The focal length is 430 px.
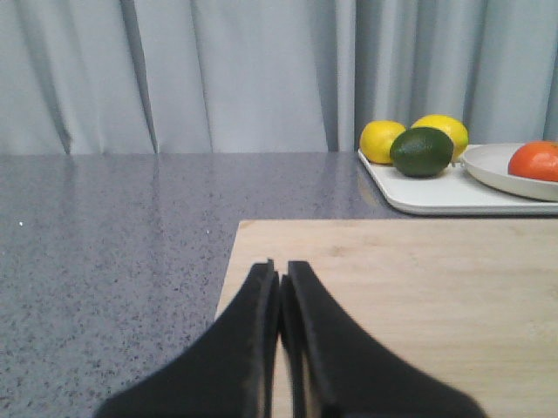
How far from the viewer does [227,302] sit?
262 mm

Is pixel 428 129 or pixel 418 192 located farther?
pixel 428 129

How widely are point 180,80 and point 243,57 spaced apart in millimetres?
102

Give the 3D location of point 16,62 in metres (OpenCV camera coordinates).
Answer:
(-0.391, -0.190, 0.640)

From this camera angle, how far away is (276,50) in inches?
25.63

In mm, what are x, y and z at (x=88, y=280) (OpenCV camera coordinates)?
(-142, 68, 320)

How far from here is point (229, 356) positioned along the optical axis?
7.1 centimetres

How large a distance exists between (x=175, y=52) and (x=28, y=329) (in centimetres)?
47.0

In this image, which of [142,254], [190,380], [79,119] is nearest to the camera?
[190,380]

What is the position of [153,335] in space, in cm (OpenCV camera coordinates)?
(-7.6, 8.8, 25.8)

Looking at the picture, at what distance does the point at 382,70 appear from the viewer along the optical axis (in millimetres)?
685

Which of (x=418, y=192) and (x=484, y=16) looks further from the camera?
(x=484, y=16)

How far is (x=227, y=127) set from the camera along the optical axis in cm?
69.2

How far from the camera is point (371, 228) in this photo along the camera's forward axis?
14.41 inches

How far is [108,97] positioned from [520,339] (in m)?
0.619

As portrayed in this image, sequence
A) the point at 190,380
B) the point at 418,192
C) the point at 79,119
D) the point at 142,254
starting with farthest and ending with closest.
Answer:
the point at 79,119
the point at 418,192
the point at 142,254
the point at 190,380

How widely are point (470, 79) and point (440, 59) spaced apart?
0.224 feet

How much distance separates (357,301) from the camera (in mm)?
262

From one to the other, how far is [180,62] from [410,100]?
385 millimetres

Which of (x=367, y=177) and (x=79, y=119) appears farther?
(x=79, y=119)

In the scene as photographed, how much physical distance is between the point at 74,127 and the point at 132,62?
142 mm

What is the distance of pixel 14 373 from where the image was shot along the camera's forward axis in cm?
23.0

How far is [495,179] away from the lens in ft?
1.560
